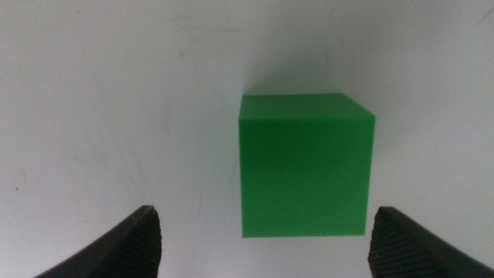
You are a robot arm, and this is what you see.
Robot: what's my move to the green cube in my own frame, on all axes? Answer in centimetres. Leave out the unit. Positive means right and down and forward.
+1.6, -1.7, +1.9
